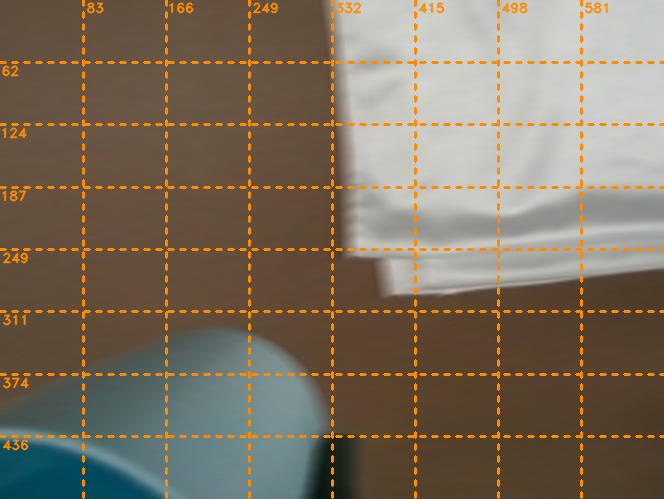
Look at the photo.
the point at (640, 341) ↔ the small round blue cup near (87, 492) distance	485mm
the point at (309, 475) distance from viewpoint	139mm
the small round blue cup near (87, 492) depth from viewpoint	167mm
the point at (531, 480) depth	582mm
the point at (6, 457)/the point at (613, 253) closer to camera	The point at (6, 457)
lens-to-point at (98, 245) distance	606mm
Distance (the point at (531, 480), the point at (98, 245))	423mm
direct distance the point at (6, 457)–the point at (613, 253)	479mm
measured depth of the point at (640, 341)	544mm
